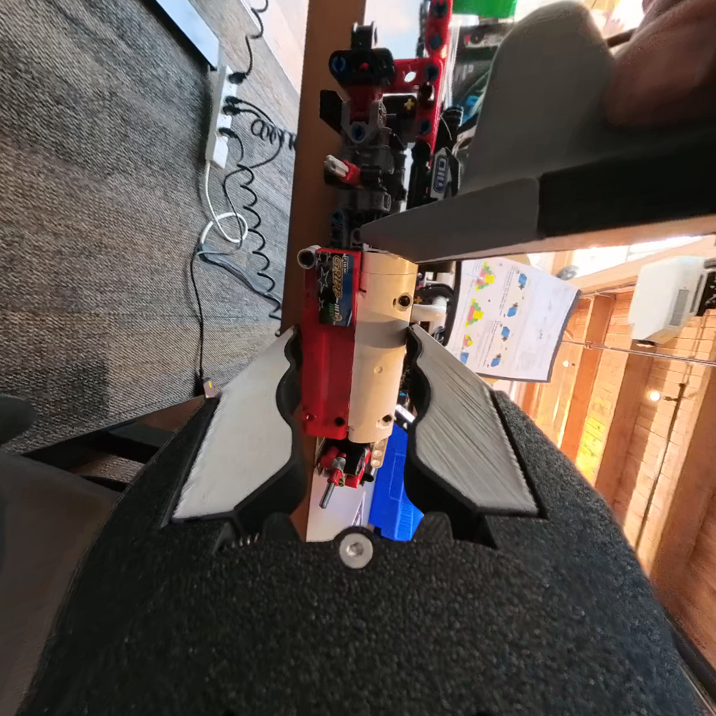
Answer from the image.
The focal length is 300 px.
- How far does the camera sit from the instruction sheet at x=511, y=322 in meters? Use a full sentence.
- From the look of it, the instruction sheet at x=511, y=322 is 0.760 m from the camera.
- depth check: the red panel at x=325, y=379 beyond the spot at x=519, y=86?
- yes
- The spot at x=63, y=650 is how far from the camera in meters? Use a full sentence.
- Seen from the camera, the spot at x=63, y=650 lies at a depth of 0.044 m.
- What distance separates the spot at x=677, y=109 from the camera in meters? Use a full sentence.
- The distance between the lens and the spot at x=677, y=109 is 0.063 m.
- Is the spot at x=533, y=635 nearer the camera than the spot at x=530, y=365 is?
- yes
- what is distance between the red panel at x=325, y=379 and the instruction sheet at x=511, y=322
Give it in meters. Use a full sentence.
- distance from the red panel at x=325, y=379 to the instruction sheet at x=511, y=322 is roughly 0.744 m
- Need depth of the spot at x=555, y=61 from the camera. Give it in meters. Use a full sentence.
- The camera is separated from the spot at x=555, y=61 by 0.075 m.
